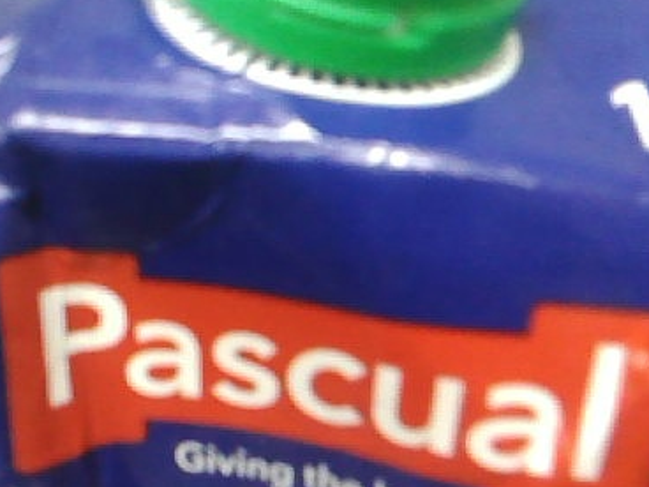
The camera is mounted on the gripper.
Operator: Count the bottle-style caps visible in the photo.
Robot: One cap
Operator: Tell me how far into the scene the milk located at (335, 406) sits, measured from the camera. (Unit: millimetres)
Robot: Estimated at 64 mm.
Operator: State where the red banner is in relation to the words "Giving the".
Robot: Above the words
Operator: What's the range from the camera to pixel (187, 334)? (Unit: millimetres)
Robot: It's 63 mm away.
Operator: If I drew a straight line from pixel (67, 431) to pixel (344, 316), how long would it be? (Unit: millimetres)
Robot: They're about 24 mm apart.
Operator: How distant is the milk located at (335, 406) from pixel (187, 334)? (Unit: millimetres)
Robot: Roughly 12 mm in a straight line.
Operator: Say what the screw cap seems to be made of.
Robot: The screw cap seems to be made of plastic.
